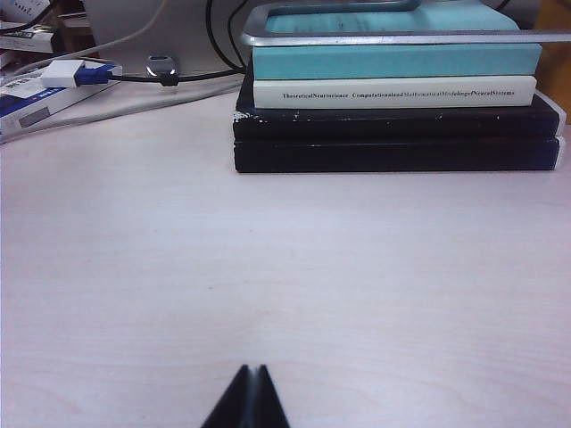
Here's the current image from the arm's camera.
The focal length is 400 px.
**left or right for the monitor stand at (393, 37)**
right

**Suppose you drive the end effector forward by 20 centimetres. Would you still come up short of the monitor stand at (393, 37)?**
Yes

**Up or down, and how much, to bring the fingers in line with the monitor stand at (393, 37) in the wrist camera picture? Report lengths in cm.**
up 2.6

